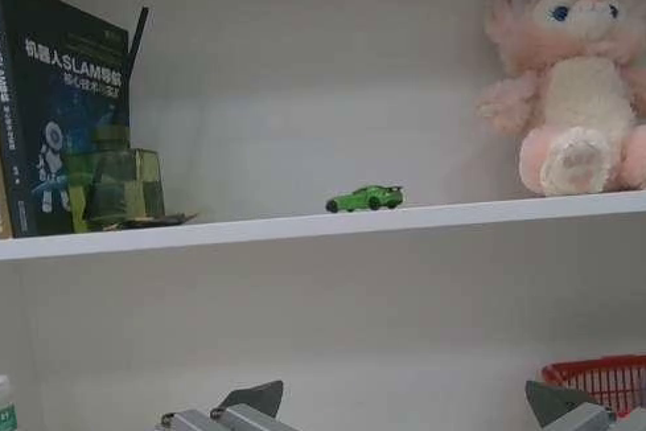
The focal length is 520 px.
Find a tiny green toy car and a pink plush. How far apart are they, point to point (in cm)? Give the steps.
Tiny green toy car: pixel (374, 197), depth ≈ 51.0 cm
Pink plush: pixel (571, 33), depth ≈ 55.6 cm
Offset in the image plane ≈ 28.0 cm
Depth offset = 55.6 − 51.0 = 4.6 cm
Total distance = √(offset in the image plane² + depth offset²) = √(28.0² + 4.6²) = 28.4 cm
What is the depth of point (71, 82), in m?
0.592
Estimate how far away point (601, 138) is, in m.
0.472
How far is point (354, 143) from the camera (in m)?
0.693
